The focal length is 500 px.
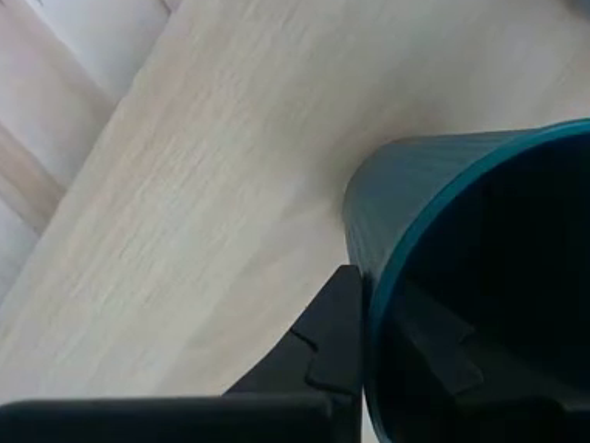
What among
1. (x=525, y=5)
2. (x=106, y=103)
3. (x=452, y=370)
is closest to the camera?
(x=452, y=370)

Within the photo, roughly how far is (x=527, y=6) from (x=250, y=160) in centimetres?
11.5

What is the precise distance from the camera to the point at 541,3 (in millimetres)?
172

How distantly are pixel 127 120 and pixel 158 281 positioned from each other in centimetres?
6.4

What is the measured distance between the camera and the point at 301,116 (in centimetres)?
18.4

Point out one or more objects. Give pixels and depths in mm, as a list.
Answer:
- dark teal-green cup (564,281): 142 mm

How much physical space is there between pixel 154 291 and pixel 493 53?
15.9cm

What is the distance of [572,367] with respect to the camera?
0.415 feet

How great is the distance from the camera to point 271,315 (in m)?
0.214

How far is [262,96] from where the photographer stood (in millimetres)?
181

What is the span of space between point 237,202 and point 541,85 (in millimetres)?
123

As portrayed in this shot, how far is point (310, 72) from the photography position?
178mm

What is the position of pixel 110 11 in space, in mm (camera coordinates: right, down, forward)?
(-76, -87, 211)

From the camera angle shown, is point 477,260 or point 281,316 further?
point 281,316

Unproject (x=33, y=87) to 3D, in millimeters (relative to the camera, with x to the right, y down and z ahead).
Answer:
(-112, -58, 221)

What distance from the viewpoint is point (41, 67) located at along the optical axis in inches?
8.58

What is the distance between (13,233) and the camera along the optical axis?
0.244 metres

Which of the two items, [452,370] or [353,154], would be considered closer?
[452,370]
